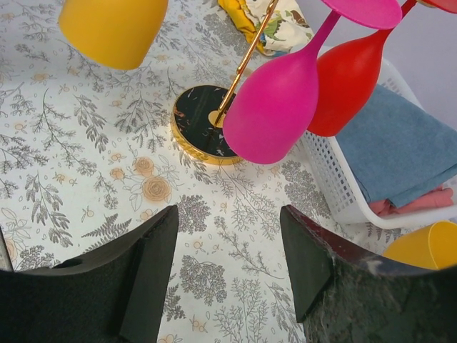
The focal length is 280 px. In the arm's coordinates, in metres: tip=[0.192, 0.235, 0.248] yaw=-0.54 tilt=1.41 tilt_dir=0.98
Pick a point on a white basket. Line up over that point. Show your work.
White basket: pixel (335, 179)
Where the gripper would land: (171, 282)
Offset right in the picture ≈ 0.228 m
Offset up in the picture ≈ 0.154 m
Picture right, in the arm's axes = (cos(yaw), sin(yaw)) = (cos(-0.54), sin(-0.54)) = (0.858, -0.514)
Picture up, in the arm's axes = (-sin(yaw), cos(yaw)) = (0.514, 0.858)
Move = offset right × picture right + offset up × picture up = 0.228 × (0.858, -0.514) + 0.154 × (0.514, 0.858) = (0.275, 0.015) m
Target = tip + move = (0.192, 0.235) + (0.275, 0.015) = (0.467, 0.250) m
Length of the move = √(0.275² + 0.015²) = 0.275 m
Already lined up (within 0.02 m)? 0.275 ≥ 0.02, so no
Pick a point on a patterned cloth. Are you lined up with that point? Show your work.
Patterned cloth: pixel (93, 161)
Where the gripper would land: (171, 282)
Offset right in the picture ≈ -0.126 m
Offset up in the picture ≈ 0.152 m
Picture right, in the arm's axes = (cos(yaw), sin(yaw)) = (cos(-0.54), sin(-0.54)) = (0.858, -0.514)
Picture up, in the arm's axes = (-sin(yaw), cos(yaw)) = (0.514, 0.858)
Move = offset right × picture right + offset up × picture up = -0.126 × (0.858, -0.514) + 0.152 × (0.514, 0.858) = (-0.030, 0.195) m
Target = tip + move = (0.192, 0.235) + (-0.030, 0.195) = (0.162, 0.430) m
Length of the move = √((-0.030)² + 0.195²) = 0.197 m
Lined up (within 0.02 m)? 0.197 ≥ 0.02, so no
